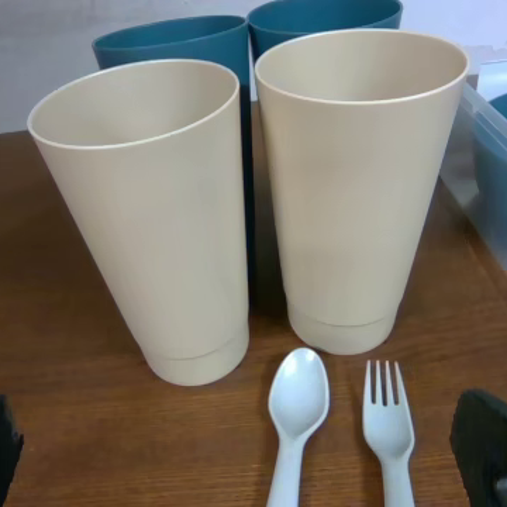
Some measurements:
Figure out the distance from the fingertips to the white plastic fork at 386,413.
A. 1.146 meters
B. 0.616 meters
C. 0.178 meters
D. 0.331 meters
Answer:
C. 0.178 meters
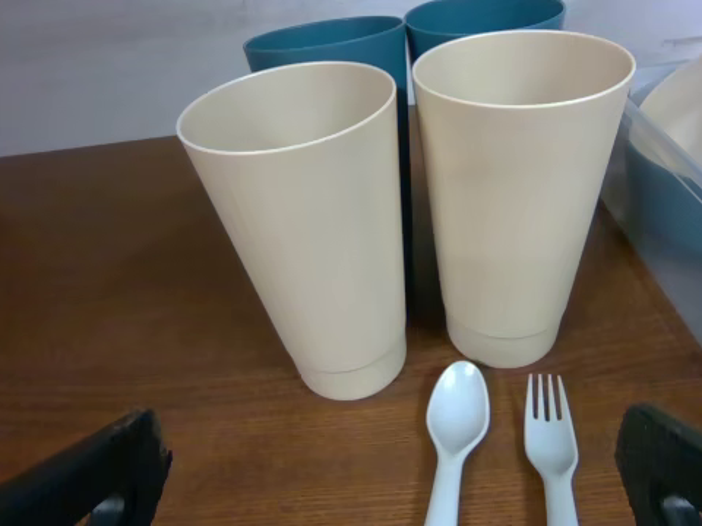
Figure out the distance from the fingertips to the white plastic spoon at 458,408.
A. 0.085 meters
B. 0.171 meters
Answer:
B. 0.171 meters
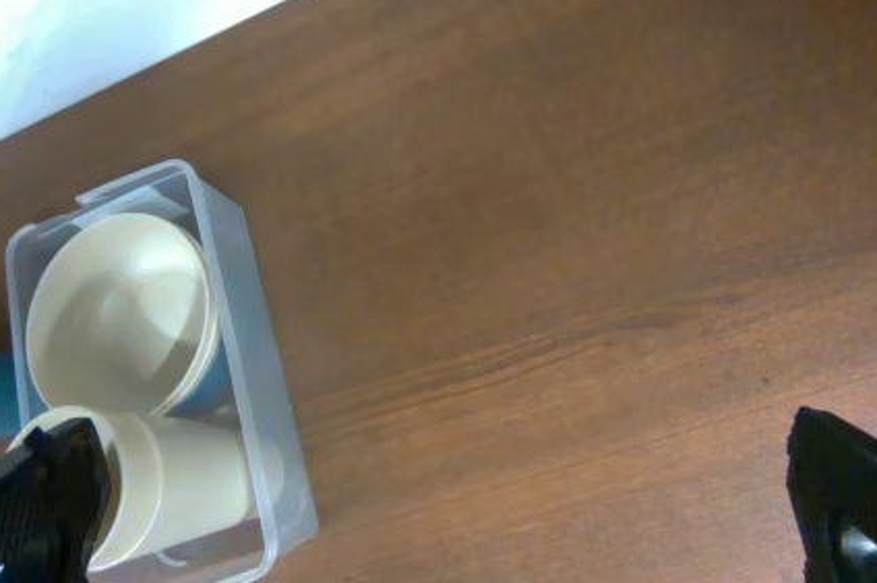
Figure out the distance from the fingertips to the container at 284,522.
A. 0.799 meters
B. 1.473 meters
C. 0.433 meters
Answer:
C. 0.433 meters
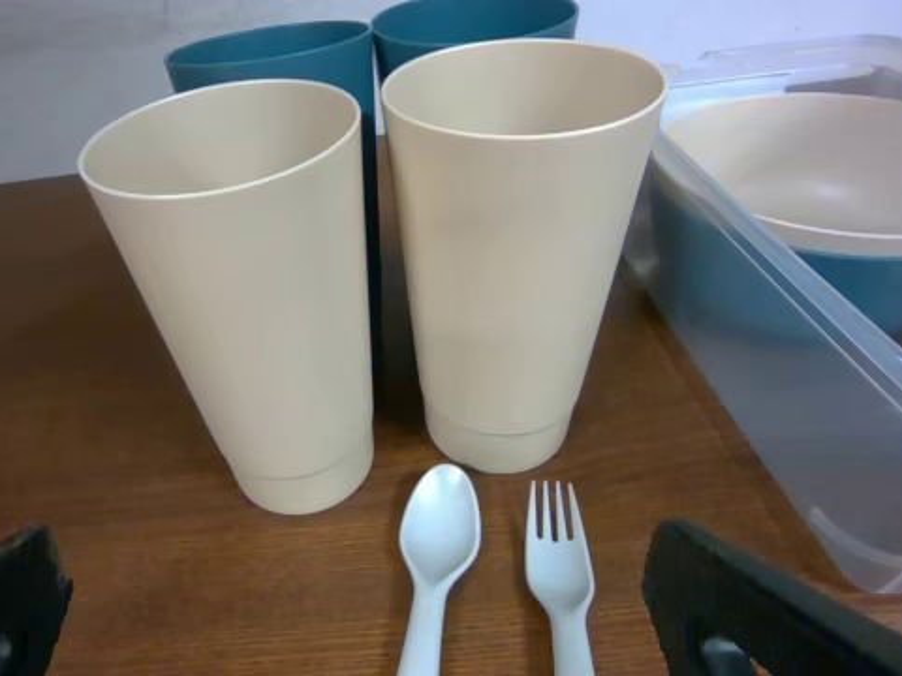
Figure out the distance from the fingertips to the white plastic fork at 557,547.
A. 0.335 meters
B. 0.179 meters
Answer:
B. 0.179 meters
